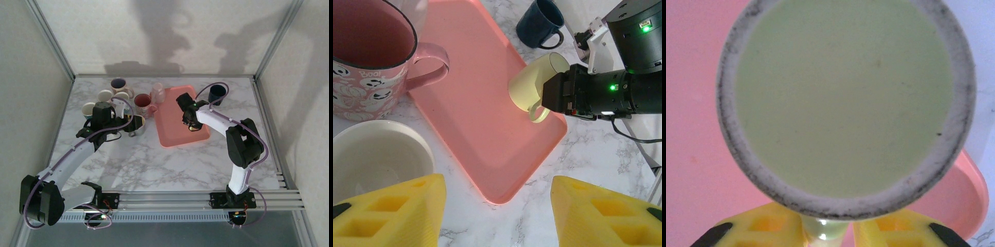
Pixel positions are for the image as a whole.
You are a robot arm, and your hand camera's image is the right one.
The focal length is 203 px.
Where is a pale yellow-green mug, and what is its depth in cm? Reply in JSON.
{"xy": [846, 103], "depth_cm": 5.7}
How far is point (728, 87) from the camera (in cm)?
5.9
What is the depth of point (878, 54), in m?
0.058
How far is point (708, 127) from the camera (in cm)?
15.0
